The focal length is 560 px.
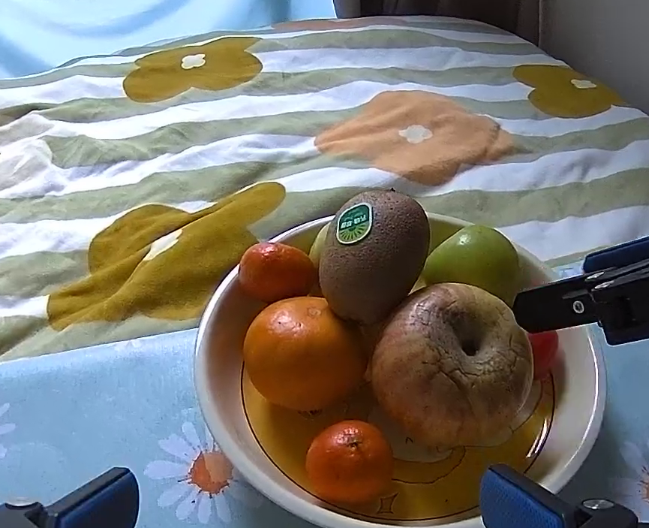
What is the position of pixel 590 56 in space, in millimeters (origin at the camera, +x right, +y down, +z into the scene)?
(632, -516, 1172)

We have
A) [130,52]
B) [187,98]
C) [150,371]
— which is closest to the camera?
[150,371]

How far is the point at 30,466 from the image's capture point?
0.801 ft

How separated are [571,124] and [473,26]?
1.706 ft

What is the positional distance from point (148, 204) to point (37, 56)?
93.3 cm

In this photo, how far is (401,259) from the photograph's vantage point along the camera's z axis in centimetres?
24.1

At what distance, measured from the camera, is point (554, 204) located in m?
0.684

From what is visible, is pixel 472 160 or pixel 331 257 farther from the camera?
pixel 472 160

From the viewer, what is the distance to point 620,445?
24.9cm

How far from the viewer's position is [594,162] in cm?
74.1

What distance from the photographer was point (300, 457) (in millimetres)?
241

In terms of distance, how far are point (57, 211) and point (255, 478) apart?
644mm

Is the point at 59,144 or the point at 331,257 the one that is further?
the point at 59,144

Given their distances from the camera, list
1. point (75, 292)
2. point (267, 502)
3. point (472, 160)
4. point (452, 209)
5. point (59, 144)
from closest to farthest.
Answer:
point (267, 502) < point (75, 292) < point (452, 209) < point (472, 160) < point (59, 144)

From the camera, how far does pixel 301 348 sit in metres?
0.237

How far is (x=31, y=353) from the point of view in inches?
20.46

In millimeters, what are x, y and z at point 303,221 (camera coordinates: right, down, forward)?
(-24, -48, 639)

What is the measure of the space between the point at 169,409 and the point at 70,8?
1368 mm

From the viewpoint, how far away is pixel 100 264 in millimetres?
649

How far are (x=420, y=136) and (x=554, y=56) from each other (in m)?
0.774

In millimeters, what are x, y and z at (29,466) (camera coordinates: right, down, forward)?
(-152, 99, 244)

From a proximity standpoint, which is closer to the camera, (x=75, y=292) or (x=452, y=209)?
(x=75, y=292)

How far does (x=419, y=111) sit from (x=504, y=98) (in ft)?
0.621
